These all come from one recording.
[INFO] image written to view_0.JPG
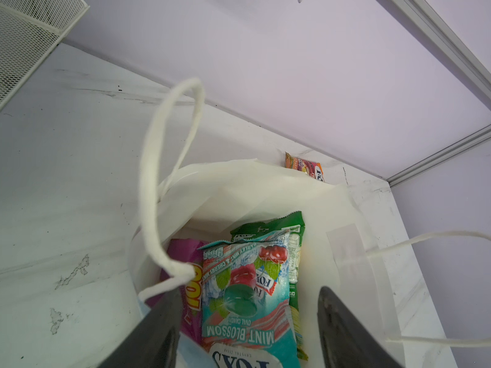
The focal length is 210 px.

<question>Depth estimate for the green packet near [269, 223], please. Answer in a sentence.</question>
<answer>It's about 31.4 cm away.</answer>
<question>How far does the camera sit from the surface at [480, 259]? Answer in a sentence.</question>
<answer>It's about 61.2 cm away.</answer>
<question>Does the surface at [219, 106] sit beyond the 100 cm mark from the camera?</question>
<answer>no</answer>
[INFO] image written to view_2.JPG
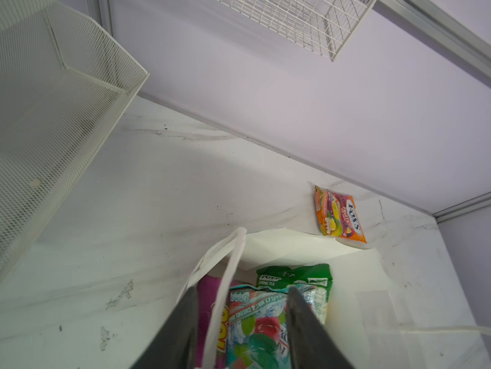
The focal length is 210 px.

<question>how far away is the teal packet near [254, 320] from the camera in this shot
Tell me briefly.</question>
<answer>Roughly 25.9 cm from the viewpoint.</answer>
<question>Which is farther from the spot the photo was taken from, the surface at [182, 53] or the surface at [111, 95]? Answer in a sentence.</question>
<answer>That's the surface at [182, 53].</answer>
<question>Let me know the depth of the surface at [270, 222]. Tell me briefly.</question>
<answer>Looks like 50.6 cm.</answer>
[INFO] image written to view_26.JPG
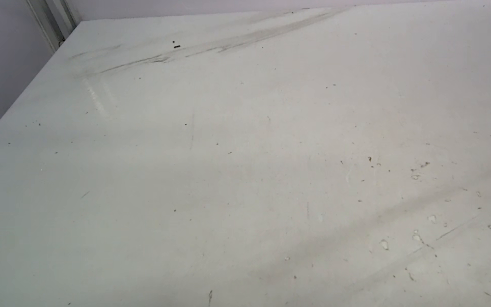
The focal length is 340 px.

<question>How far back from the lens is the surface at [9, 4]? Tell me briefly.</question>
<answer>Roughly 40.2 cm from the viewpoint.</answer>
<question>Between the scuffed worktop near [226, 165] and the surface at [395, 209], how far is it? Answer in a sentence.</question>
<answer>I get 11.3 cm.</answer>
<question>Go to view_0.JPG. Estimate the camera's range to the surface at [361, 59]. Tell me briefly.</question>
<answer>48.3 cm or so.</answer>
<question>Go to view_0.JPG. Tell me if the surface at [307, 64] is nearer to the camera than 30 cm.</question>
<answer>no</answer>
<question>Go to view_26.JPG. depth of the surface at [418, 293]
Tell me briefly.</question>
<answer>15.9 cm or so.</answer>
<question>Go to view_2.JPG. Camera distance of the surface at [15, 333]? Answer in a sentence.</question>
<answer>I'd estimate 27.5 cm.</answer>
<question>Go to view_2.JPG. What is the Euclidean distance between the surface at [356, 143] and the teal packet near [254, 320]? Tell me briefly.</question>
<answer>approx 53.5 cm</answer>
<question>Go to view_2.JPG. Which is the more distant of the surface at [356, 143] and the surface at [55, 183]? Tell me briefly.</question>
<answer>The surface at [356, 143], I'd say.</answer>
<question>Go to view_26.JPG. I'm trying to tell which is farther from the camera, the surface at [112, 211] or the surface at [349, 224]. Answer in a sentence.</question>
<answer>The surface at [112, 211] lies farther out.</answer>
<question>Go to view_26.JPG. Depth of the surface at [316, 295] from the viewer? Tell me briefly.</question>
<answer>Roughly 16.7 cm.</answer>
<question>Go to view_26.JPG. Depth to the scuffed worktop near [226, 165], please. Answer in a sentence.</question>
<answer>It's 23.9 cm away.</answer>
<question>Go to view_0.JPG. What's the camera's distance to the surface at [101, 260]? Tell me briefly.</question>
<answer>Somewhere near 31.7 cm.</answer>
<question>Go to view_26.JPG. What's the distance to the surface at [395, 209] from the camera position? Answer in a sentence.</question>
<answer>Its depth is about 19.3 cm.</answer>
